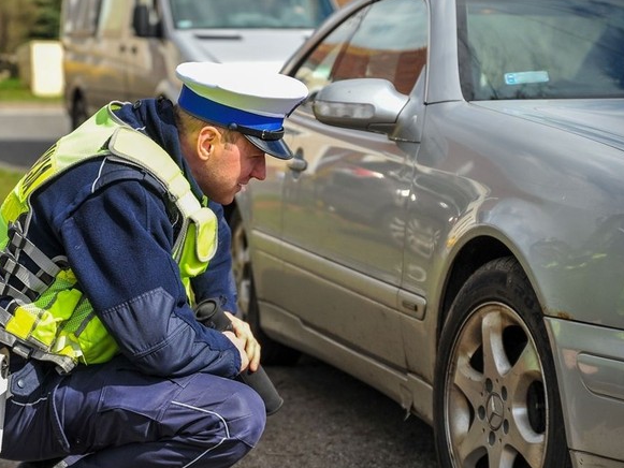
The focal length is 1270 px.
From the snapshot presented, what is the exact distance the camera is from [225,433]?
3098 mm

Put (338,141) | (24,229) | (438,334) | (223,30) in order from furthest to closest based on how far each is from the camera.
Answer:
1. (223,30)
2. (338,141)
3. (438,334)
4. (24,229)

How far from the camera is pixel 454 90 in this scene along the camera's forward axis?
4.02 m

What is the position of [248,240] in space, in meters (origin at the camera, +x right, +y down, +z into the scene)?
(-0.26, 0.03, 5.26)

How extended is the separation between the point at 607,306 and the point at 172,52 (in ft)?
22.3

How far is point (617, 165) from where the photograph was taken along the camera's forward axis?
3.14 m

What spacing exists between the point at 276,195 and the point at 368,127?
0.86 metres

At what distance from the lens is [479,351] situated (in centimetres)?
365

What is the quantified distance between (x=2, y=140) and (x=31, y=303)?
16.5m

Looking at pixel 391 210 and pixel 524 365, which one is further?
pixel 391 210

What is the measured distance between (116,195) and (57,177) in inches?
7.3

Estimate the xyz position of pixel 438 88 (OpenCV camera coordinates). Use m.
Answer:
(0.40, -0.46, 4.05)

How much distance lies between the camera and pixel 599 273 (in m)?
3.00

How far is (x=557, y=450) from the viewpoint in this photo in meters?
3.12

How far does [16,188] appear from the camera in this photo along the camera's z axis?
3122 millimetres

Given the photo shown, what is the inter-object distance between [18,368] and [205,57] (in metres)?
6.17

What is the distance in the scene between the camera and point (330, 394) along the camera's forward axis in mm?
5193

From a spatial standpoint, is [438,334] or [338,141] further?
[338,141]

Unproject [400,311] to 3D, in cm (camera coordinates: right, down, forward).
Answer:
(28, 24, 399)

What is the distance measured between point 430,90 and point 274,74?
1.02 m

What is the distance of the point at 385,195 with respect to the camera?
4.07 m

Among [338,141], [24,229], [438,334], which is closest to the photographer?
[24,229]
